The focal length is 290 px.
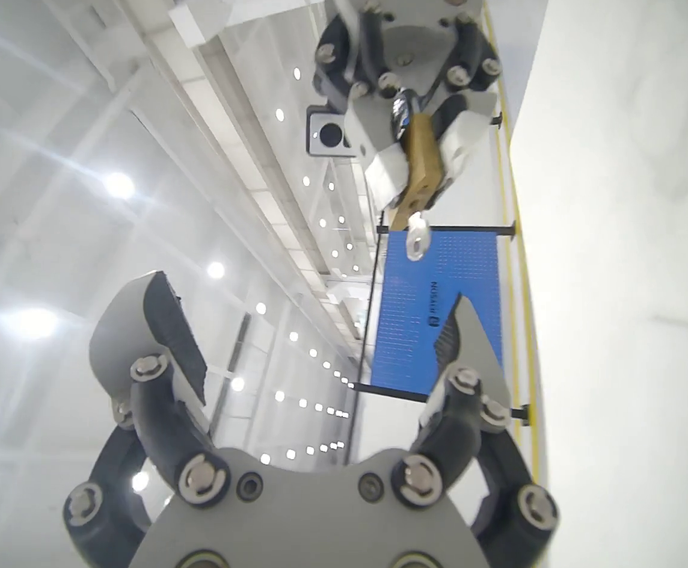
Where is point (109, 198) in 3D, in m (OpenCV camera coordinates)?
(-2.627, -0.960, 2.929)

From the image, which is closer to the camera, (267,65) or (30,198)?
(30,198)

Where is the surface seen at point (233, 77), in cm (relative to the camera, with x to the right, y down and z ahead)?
(-161.0, -303.7, 400.9)

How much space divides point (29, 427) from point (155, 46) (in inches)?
178.71

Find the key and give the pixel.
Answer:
(418, 238)

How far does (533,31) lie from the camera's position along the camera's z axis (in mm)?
2247

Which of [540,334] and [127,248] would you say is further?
[127,248]

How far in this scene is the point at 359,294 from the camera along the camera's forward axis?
603.5 cm

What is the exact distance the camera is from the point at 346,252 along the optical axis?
6296 millimetres

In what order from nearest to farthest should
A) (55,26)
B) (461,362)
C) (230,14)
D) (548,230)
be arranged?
(461,362) → (548,230) → (55,26) → (230,14)

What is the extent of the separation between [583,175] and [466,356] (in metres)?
0.388

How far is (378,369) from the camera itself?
2258 mm

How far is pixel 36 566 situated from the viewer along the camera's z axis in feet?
7.331

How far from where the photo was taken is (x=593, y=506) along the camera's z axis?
272mm

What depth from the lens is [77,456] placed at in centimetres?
271.8

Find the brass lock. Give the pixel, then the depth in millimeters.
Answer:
(420, 158), 117 millimeters

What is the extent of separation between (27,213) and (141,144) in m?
1.468

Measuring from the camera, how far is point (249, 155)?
4273 mm

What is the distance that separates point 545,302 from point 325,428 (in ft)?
20.356
